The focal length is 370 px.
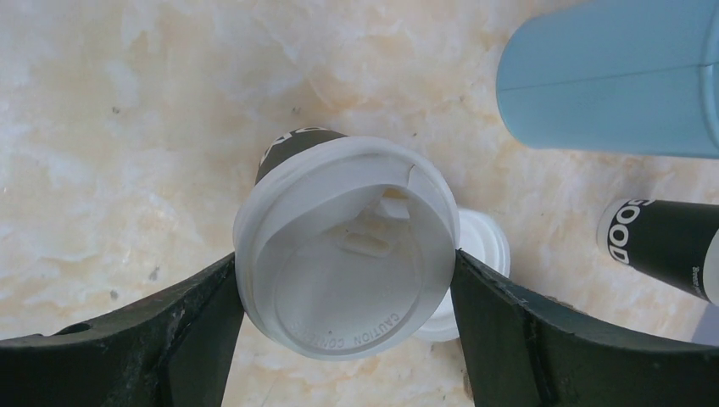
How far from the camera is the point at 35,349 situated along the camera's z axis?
0.049 metres

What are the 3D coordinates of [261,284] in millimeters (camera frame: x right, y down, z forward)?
(-32, 26, 120)

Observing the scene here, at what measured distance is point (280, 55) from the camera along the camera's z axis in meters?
0.226

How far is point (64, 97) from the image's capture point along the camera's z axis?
19.3cm

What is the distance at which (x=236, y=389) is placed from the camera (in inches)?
10.23

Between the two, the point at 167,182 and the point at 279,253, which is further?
the point at 167,182

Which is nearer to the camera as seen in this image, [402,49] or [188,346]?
[188,346]

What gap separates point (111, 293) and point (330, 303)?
6.55 inches

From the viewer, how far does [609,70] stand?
202mm

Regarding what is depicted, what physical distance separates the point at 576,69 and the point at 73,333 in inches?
10.38

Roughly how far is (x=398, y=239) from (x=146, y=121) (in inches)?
6.65

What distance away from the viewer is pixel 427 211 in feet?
0.404

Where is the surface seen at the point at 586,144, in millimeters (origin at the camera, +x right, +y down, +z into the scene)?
(155, -42, 249)

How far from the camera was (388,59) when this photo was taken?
0.821 feet

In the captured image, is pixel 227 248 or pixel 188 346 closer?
pixel 188 346

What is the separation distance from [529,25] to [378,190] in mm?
239

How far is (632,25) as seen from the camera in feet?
0.632

